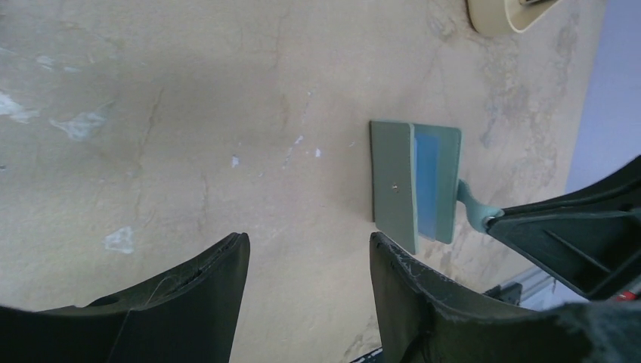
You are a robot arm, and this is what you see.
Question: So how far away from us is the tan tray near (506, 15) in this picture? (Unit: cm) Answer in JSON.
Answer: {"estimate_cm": 32.1}

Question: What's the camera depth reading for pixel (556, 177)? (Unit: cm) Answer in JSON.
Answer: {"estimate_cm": 61.4}

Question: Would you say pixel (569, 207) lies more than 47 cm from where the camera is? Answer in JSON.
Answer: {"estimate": false}

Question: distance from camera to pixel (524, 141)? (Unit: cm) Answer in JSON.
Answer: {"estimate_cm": 49.8}

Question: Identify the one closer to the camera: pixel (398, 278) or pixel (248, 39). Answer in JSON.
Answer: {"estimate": "pixel (398, 278)"}

